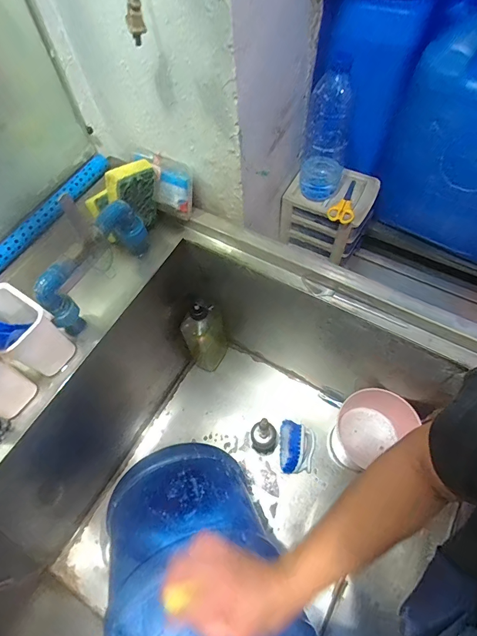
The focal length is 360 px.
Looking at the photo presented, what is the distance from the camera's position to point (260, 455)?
831 mm

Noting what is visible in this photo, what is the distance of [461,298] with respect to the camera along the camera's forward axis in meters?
0.818

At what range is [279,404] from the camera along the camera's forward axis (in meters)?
0.887

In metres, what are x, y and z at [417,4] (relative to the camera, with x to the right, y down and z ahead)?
(0.274, -0.478, 0.552)

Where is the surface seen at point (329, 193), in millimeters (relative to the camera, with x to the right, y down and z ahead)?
(191, -262, 760)

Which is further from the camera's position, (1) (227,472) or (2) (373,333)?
(1) (227,472)

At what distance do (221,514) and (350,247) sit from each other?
0.574m

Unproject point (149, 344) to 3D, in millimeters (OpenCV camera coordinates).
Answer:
(-225, 66, 913)

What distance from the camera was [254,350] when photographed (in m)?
0.976

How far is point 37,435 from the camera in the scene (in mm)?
806

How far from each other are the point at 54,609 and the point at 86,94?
94.7 cm

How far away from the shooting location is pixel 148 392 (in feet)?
2.995

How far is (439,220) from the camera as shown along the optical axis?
0.821m

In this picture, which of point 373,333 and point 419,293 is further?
point 419,293

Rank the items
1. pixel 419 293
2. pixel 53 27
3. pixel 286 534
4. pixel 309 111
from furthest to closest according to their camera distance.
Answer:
pixel 419 293 → pixel 286 534 → pixel 309 111 → pixel 53 27

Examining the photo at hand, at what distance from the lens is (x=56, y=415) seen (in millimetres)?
817

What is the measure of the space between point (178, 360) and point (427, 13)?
2.675 ft

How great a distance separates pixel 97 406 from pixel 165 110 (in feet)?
2.145

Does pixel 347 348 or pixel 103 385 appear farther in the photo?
pixel 103 385

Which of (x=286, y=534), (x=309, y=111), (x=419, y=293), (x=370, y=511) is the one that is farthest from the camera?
(x=419, y=293)

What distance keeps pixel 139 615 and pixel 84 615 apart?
1.323 feet

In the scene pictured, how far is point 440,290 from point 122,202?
0.711m

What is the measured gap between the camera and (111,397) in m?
0.877
